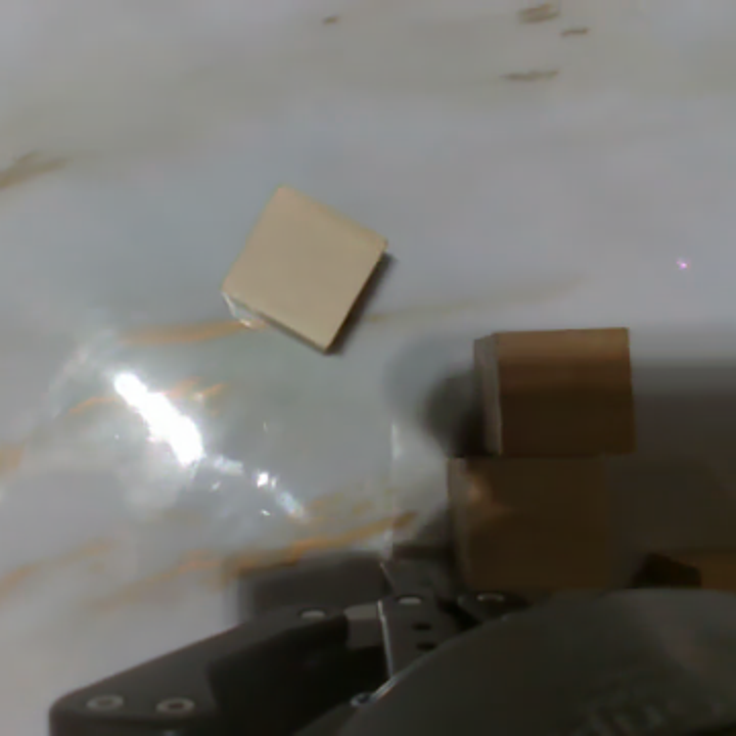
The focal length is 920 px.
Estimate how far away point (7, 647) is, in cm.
24.3
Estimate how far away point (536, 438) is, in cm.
21.3
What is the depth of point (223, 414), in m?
0.245
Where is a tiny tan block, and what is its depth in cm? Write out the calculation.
Location: (307, 262)
Opposite edges: (274, 321), (334, 212)
Size in pixels = sqrt((334 - 274)**2 + (321 - 212)**2) = 124 px
True size ~ 2.9 cm
Distance = focal length * true size / size in pixels = 920 * 2.9 / 124 = 21.5 cm
